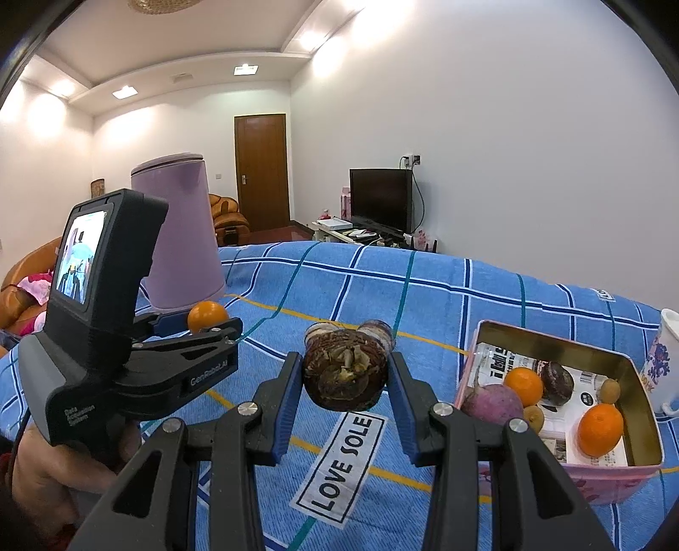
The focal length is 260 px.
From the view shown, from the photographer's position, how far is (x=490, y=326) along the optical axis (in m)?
0.23

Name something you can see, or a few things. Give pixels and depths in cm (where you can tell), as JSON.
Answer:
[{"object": "purple radish", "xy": [492, 403], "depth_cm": 13.5}, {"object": "brown taro root", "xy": [345, 371], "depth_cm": 10.3}, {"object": "pink tin box", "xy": [637, 407]}, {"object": "white patterned mug", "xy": [666, 365]}]

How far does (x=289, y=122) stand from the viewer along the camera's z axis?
3.74m

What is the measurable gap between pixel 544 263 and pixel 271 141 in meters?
4.29

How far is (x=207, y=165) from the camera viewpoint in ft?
11.31

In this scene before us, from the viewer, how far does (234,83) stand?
3.02 meters

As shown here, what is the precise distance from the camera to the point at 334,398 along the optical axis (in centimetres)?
10.3

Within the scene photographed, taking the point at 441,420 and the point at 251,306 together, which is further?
the point at 251,306

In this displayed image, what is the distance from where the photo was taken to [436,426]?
68 millimetres

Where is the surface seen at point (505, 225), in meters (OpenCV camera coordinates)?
(0.862, -0.357, 1.156)

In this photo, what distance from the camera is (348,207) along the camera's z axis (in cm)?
239.4

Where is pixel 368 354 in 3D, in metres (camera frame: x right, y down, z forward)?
(0.011, 0.026, 0.108)

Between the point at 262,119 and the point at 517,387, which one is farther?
the point at 262,119

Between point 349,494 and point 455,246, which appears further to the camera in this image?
point 455,246

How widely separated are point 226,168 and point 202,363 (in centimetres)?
447.4

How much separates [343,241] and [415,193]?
2.202 ft

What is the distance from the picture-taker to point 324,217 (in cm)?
257.2

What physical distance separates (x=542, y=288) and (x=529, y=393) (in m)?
0.18
